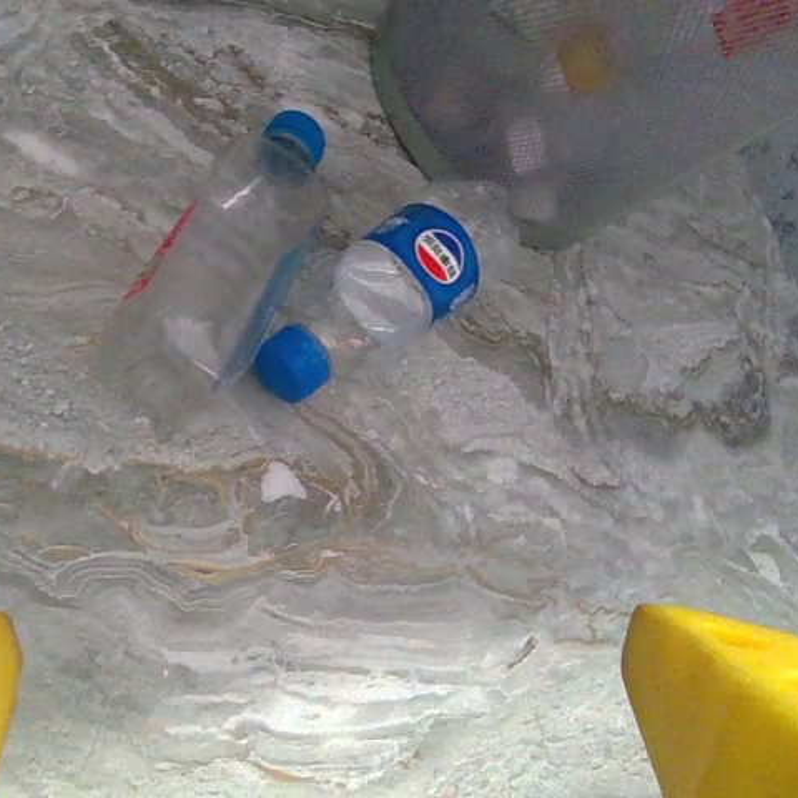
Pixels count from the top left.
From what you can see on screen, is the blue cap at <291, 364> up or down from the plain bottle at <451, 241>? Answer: Down.
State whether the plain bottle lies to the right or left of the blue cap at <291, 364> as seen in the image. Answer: Right.
